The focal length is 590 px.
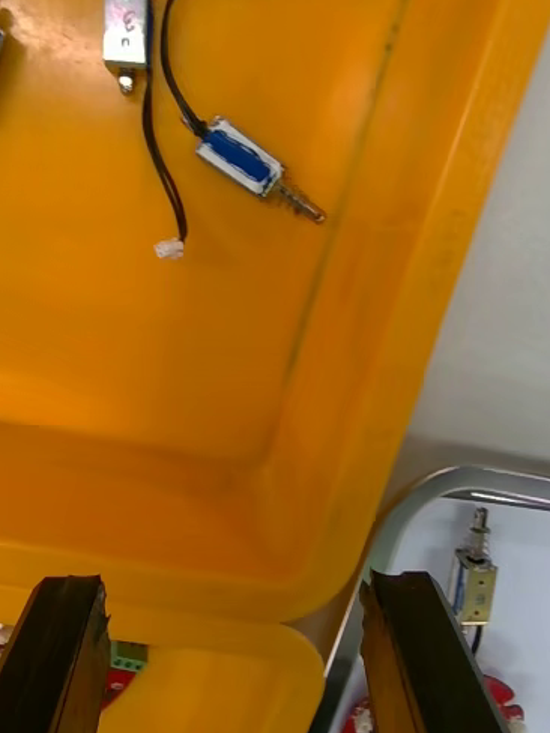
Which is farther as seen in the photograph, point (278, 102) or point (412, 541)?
point (412, 541)

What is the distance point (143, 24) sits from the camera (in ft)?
0.569

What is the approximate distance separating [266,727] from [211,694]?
0.072 m

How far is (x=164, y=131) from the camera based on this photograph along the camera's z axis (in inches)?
7.90

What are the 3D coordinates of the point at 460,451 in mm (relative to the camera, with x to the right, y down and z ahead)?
(82, 37, 271)

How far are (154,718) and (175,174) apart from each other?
0.254 metres

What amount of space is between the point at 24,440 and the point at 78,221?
0.086 metres

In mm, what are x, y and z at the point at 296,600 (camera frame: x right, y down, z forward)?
(7, 76, 200)

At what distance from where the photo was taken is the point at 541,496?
248mm

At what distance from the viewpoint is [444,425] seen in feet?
0.871

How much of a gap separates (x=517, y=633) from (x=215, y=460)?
18.3cm

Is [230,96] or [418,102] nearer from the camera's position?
[418,102]

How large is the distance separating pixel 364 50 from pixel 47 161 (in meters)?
0.119

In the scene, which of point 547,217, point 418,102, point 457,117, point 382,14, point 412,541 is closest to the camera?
point 457,117

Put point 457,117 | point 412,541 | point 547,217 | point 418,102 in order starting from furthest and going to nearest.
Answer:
point 412,541 → point 547,217 → point 418,102 → point 457,117

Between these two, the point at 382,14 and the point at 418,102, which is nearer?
the point at 418,102

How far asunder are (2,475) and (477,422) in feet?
0.638

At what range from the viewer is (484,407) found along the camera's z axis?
0.266 m

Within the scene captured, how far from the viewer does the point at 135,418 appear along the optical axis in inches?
9.38

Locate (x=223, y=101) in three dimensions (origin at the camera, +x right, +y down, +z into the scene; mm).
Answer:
(-18, -94, 201)

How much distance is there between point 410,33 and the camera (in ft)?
0.640

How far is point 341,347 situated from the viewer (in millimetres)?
200

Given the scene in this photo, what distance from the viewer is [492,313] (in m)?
0.251
